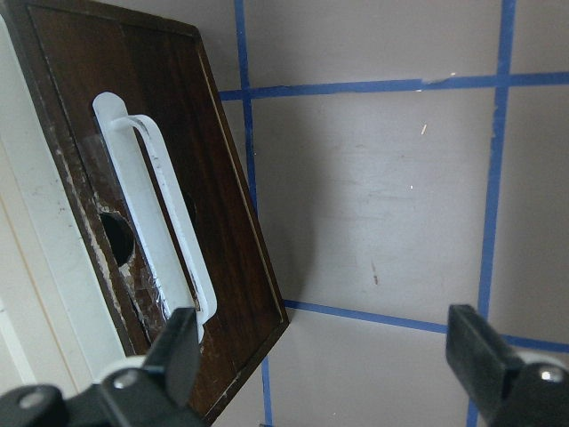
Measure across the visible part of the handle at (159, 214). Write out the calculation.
Physical size ≈ 19.7 cm
Edge pixels: (118, 97), (202, 336)
Size in pixels = √((202 − 118)² + (336 − 97)²) = 253 px
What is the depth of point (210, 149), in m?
0.41
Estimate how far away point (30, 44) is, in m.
0.26
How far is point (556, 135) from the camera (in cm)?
33.4
